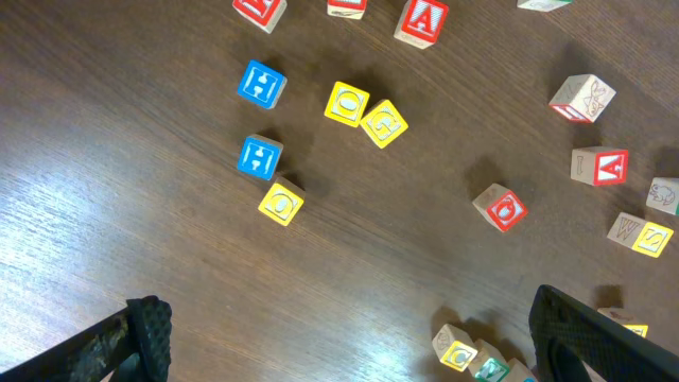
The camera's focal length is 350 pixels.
Am I, at my fingertips, closer than 6 in to the wooden block near 584,97?
a. No b. Yes
-> a
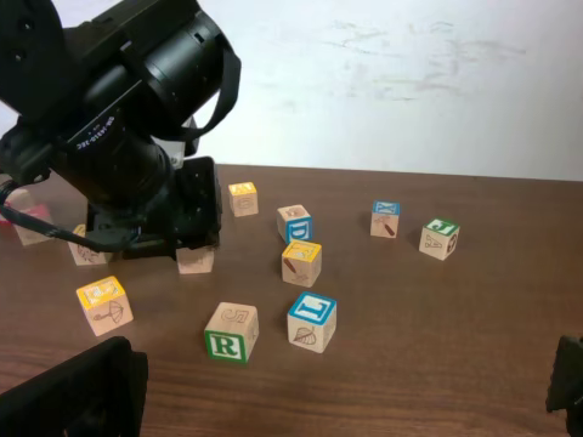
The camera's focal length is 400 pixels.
Am I, at my fingertips, closer than 4.9 in to the wooden block near 103,299?
a. Yes b. No
-> b
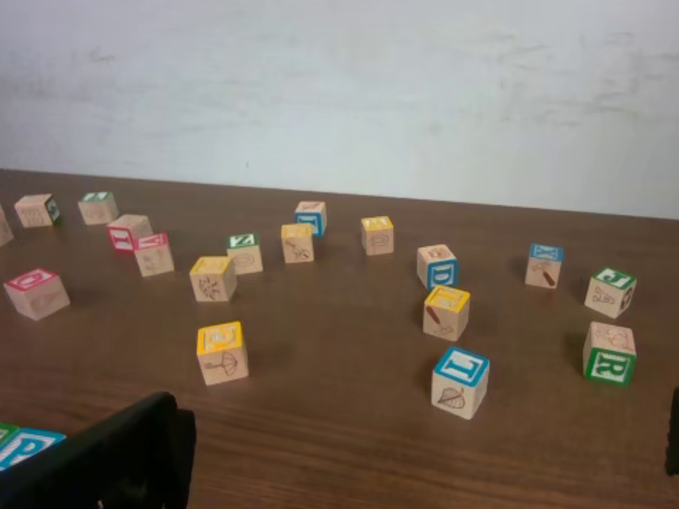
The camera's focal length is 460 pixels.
Am I, at my fingertips, closer than 4.5 in to the wooden block near 461,368?
a. Yes b. No
-> b
